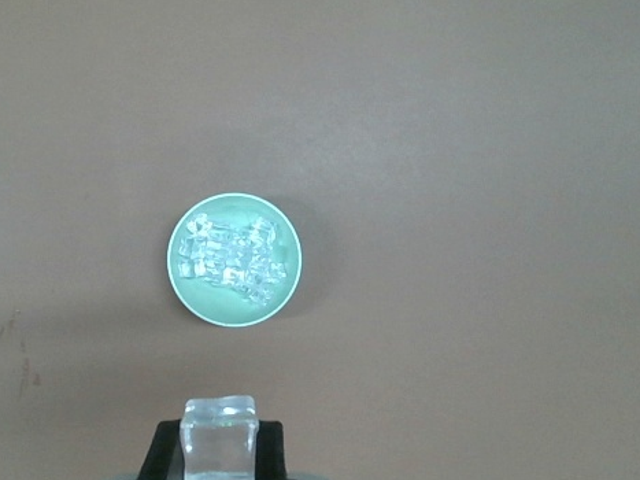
Compute the depth of the ice at <218, 427> in camera coordinates. Measure in cm. Answer: Depth: 15.0 cm.
What's the minimum gripper opening that fits around the pale green bowl in cm? Answer: Best guess: 13.5 cm.
How far away from the viewer does the pale green bowl sit in cm? Answer: I'd estimate 56.0 cm.
